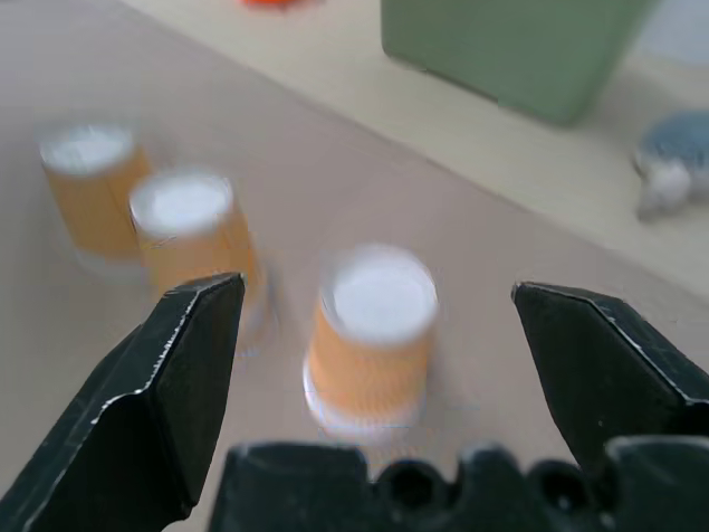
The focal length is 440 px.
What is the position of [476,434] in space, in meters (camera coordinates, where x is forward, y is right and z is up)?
(0.234, 0.064, -0.089)

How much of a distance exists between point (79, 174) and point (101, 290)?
80 millimetres

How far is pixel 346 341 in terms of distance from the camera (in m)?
0.187

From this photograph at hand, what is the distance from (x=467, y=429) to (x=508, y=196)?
0.213 meters

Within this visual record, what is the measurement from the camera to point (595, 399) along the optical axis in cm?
7.4

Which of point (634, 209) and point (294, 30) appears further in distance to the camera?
point (294, 30)

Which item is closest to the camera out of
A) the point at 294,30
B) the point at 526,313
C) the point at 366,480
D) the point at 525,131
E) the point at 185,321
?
the point at 366,480

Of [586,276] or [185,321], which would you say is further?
[586,276]

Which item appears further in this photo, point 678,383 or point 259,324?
point 259,324

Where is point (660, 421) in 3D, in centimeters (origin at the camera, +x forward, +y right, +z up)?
(6.2, 4.3, -2.2)

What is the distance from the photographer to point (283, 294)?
290mm

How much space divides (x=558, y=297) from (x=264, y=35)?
569 millimetres

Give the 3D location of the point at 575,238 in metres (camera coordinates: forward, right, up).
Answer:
(0.345, 0.172, 0.021)

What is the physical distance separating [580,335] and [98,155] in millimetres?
251

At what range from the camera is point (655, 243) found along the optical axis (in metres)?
0.347

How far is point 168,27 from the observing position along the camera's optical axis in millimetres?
544

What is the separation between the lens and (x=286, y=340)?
0.877 ft

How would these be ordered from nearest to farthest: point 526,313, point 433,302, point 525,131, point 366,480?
point 366,480 < point 526,313 < point 433,302 < point 525,131

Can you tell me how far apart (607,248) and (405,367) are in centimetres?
23.3

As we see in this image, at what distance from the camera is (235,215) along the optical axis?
229 mm

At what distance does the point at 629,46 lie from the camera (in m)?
0.395

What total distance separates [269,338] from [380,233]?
0.389ft

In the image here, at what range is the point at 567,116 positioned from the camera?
1.432 ft
